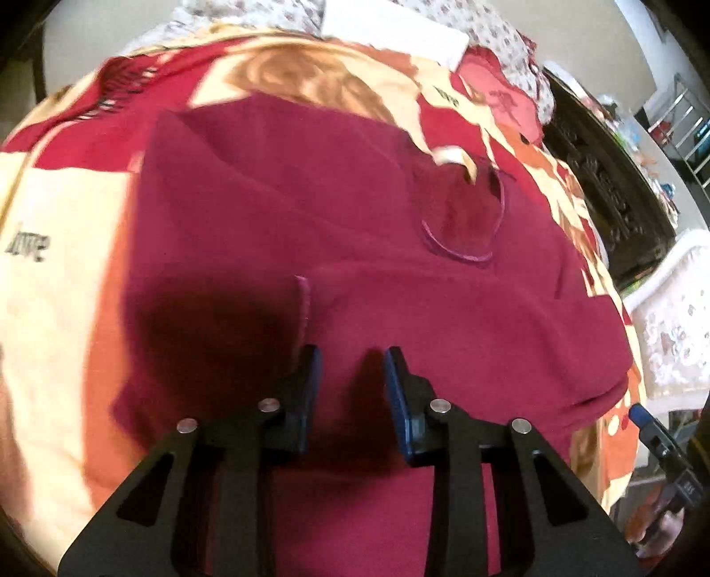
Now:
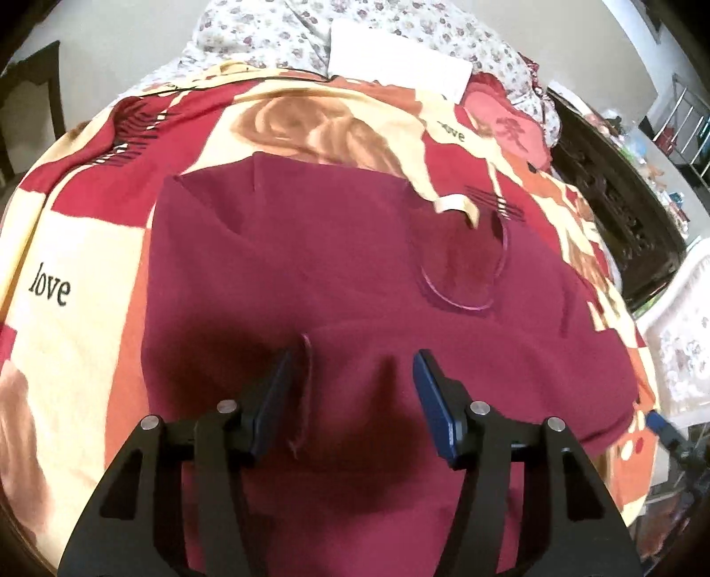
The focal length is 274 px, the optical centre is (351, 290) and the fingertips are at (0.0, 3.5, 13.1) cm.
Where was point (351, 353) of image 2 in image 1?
[351, 298]
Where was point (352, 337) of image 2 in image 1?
[352, 280]
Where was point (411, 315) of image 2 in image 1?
[411, 261]
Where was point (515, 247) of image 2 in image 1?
[512, 206]
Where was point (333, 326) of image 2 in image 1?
[333, 266]
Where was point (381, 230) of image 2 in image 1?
[382, 174]
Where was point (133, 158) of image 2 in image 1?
[119, 111]
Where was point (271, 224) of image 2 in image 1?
[270, 161]
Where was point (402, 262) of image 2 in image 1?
[403, 210]
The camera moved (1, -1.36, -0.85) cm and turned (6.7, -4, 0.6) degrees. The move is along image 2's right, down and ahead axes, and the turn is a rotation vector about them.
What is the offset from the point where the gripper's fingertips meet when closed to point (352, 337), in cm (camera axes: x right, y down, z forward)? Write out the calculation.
Match in image 1: (352, 280)
Lens distortion: small
Without the rotation = (352, 280) rotated by (-6.7, 4, -0.6) degrees = (371, 312)
Disparity in y = 312 - 337 = -25 px
Pixels from centre = 312 - 290 = 22 px
Depth = (focal length * move down - pixels from centre * move ahead) / disparity = (274 * (-1.36) - 22 * (-0.85)) / (-25) = (-372.64 - (-18.7)) / (-25) = -353.94 / (-25) = 14.2 cm
Right of the camera = (x - centre x) * depth / focal length = (352 - 351) * 14.2 / 274 = 0.1 cm
Down from the camera = (y - centre y) * depth / focal length = (337 - 290) * 14.2 / 274 = 2.4 cm
Offset = (right, down, depth) - fingertips = (0.1, 2.4, 14.2) - (0.0, 3.5, 13.1) = (0.1, -1.1, 1.1) cm
If I closed now, would that point be between the fingertips? maybe
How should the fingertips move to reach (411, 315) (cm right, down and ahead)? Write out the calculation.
Match in image 1: (411, 261)
Lens distortion: small
Without the rotation = (411, 261) rotated by (-6.7, 4, -0.6) degrees = (431, 292)
Disparity in y = 292 - 315 = -23 px
Pixels from centre = 292 - 290 = 2 px
Depth = (focal length * move down - pixels from centre * move ahead) / disparity = (274 * (-1.36) - 2 * (-0.85)) / (-23) = (-372.64 - (-1.7)) / (-23) = -370.94 / (-23) = 16.1 cm
Right of the camera = (x - centre x) * depth / focal length = (411 - 351) * 16.1 / 274 = 3.5 cm
Down from the camera = (y - centre y) * depth / focal length = (315 - 290) * 16.1 / 274 = 1.5 cm
Offset = (right, down, depth) - fingertips = (3.5, 1.5, 16.1) - (0.0, 3.5, 13.1) = (3.5, -2.0, 3.0) cm
If I closed now, would that point be between the fingertips? no
